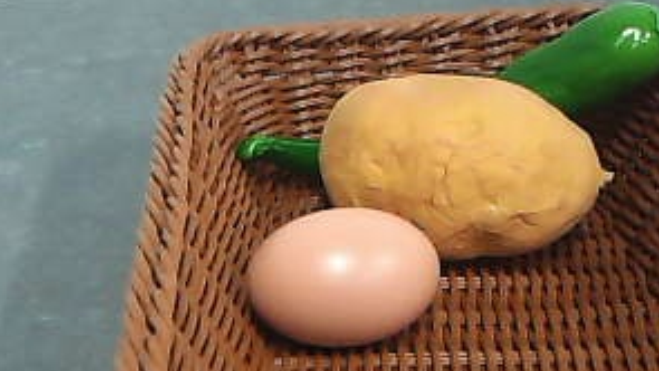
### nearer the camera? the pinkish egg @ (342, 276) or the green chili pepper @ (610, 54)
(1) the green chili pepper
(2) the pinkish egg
2

